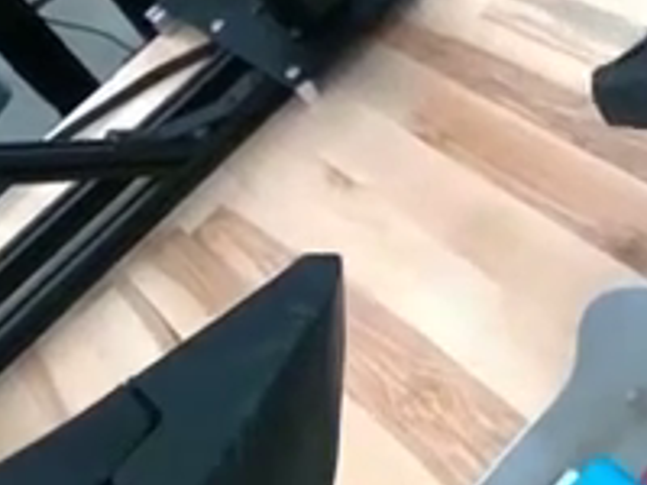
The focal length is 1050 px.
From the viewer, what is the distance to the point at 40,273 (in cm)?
70.3

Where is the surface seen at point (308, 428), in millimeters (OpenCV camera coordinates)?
(-1, 15, 88)

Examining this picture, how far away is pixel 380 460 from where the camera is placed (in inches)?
20.00

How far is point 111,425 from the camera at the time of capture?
0.072 meters

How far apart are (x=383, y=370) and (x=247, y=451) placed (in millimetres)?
472

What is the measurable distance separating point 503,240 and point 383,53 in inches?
7.97

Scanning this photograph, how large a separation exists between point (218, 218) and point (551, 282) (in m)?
0.242

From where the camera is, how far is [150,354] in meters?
0.633

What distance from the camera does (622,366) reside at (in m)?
0.421

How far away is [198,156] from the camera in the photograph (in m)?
0.700

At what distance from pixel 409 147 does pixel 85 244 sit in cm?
22.3

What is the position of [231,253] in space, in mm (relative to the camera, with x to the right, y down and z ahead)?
(-54, 5, 650)

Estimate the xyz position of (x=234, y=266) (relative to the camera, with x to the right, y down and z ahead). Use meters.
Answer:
(-0.051, 0.013, 0.640)

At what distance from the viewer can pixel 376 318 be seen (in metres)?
0.560

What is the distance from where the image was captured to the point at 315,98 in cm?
70.0

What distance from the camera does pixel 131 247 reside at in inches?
27.56
